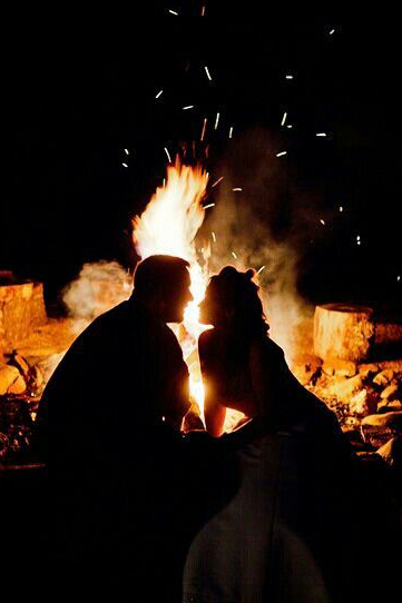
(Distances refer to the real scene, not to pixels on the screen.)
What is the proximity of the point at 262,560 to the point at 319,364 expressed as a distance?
532 cm

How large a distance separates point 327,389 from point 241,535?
4.45 m

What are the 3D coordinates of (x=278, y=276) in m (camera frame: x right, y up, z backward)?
(1.88, 0.60, -14.46)

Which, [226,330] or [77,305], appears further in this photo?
[77,305]

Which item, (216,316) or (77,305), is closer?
(216,316)

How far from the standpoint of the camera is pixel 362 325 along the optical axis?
8205 mm

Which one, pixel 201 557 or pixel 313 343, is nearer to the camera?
pixel 201 557

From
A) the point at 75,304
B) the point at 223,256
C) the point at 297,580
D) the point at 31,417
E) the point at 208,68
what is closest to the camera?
the point at 297,580

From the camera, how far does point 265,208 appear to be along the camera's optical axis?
16.3m

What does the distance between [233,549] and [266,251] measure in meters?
12.6

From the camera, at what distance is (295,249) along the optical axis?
15.8 m

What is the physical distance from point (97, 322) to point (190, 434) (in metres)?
0.91

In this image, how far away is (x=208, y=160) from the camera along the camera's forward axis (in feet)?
54.0

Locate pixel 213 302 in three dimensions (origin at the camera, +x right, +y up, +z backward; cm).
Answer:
(9, 0, -417)

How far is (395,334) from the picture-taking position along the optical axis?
9.43 meters

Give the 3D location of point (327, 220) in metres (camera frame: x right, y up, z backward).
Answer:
(3.51, 2.23, -16.66)

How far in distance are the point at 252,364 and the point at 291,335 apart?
5731 mm

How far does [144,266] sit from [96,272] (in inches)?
416

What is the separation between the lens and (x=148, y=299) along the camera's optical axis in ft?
13.0

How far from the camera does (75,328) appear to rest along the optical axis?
948 cm

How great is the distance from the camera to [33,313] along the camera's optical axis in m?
9.25

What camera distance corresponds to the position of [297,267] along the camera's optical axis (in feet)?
49.0

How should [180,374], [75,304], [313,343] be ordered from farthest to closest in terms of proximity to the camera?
[75,304] > [313,343] > [180,374]
